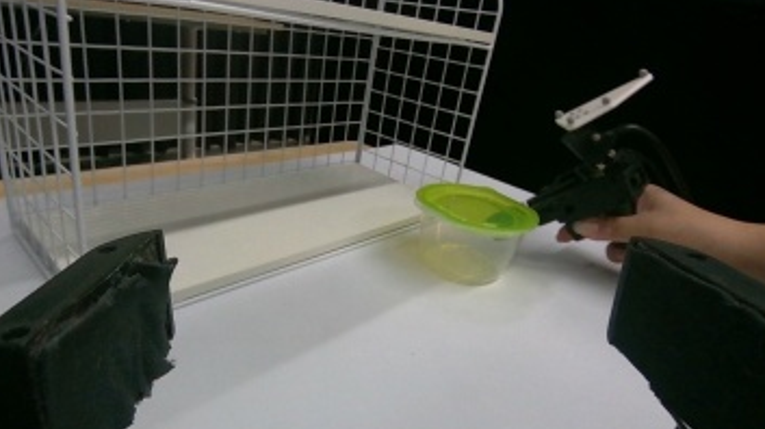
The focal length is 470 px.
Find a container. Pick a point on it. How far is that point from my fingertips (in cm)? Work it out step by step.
Where the fingertips would meet: pixel (386, 267), depth ≈ 11.4 cm
Container: pixel (475, 241), depth ≈ 39.0 cm
Forward = object depth − fingertip depth = 39.0 − 11.4 = 27.6 cm
Right of the fingertips ≈ 9.7 cm
Down from the fingertips ≈ -0.3 cm
Straight-line distance = √(forward² + right² + down²) = √(27.6² + 9.7² + (-0.3)²) = 29.3 cm
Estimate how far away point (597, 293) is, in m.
0.43
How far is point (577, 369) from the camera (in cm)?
32.6
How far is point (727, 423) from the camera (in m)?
0.07
